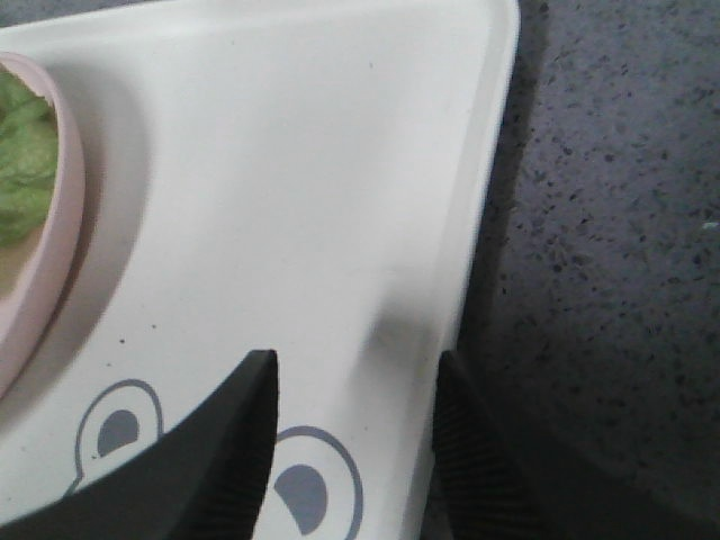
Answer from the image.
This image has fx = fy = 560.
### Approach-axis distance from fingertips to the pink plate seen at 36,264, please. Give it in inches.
2.8 inches

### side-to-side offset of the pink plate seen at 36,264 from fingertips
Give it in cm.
left 10.6 centimetres

